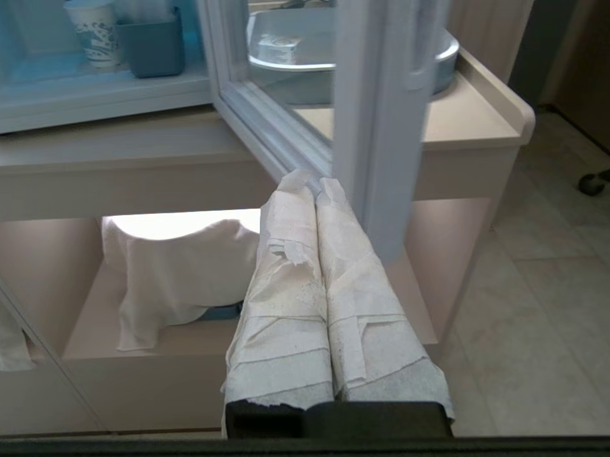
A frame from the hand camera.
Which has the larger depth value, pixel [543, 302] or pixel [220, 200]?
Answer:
pixel [543, 302]
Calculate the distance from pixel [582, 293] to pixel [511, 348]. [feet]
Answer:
1.3
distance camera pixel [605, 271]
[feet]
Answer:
5.2
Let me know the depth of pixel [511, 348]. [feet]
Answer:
4.4
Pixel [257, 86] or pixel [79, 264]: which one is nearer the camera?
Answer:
pixel [257, 86]
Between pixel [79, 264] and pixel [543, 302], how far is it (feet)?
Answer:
4.8
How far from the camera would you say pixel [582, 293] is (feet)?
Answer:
4.9
